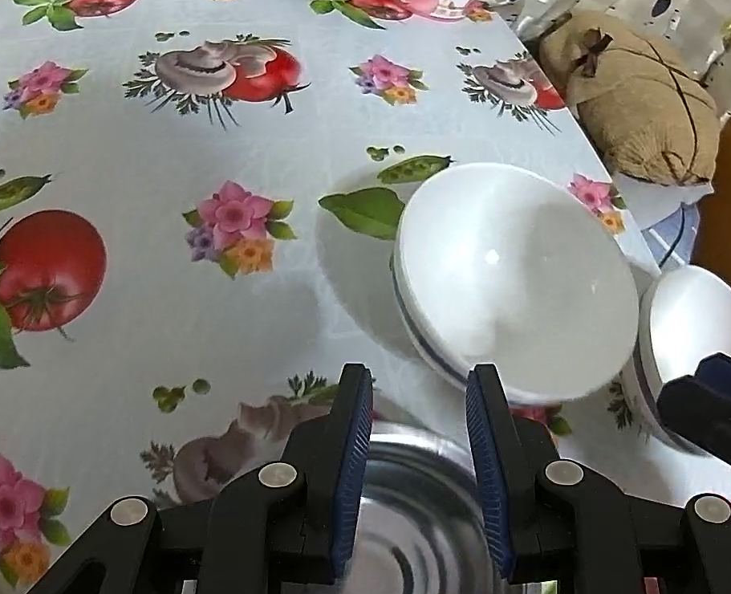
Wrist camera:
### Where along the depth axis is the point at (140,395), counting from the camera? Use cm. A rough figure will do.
20 centimeters

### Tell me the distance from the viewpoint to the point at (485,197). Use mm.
216 millimeters

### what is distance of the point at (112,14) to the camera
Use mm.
299 millimeters

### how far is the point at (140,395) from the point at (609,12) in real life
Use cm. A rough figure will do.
80 centimeters

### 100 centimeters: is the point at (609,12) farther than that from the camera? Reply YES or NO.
NO

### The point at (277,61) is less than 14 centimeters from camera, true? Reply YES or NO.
NO

